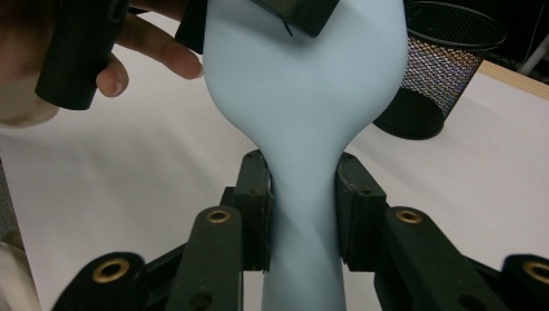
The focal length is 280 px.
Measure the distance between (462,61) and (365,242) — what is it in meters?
0.212

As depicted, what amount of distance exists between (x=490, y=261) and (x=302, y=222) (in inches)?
7.52

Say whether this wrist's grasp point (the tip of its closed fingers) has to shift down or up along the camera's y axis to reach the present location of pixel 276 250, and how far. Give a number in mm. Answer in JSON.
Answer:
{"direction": "down", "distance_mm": 22}

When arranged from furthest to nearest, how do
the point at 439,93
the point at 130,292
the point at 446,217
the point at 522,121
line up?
the point at 522,121 → the point at 439,93 → the point at 446,217 → the point at 130,292

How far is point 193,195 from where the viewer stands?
0.219 m

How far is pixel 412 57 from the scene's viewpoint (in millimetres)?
223

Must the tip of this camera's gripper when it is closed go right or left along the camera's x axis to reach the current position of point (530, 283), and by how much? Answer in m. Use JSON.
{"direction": "right", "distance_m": 0.039}

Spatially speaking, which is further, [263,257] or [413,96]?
[413,96]

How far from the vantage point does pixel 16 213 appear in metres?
0.201

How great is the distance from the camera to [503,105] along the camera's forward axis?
0.322m

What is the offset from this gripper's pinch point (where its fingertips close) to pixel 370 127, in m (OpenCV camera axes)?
(0.089, -0.034, 0.172)

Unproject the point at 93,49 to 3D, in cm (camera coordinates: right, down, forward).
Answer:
(-10.0, -5.8, 15.5)

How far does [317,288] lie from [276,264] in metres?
0.014

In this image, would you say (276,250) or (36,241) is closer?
(276,250)

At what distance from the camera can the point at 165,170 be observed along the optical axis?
0.234 meters

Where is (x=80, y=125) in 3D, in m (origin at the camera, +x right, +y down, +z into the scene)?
(-0.183, -0.028, 0.265)

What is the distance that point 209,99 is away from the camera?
30.1 cm

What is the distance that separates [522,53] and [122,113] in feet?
6.438

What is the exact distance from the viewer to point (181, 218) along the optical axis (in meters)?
0.205

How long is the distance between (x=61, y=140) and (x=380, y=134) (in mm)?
297

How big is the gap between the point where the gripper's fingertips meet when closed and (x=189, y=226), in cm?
12.1

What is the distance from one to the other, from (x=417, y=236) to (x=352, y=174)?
0.086 feet

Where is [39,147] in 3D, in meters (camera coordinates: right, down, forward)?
(-0.205, -0.007, 0.244)

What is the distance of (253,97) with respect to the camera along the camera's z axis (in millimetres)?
73

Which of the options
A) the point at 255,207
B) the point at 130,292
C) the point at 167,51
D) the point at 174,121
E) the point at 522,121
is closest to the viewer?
the point at 130,292

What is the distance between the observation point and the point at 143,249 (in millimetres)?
188

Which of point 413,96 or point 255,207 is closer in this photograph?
point 255,207
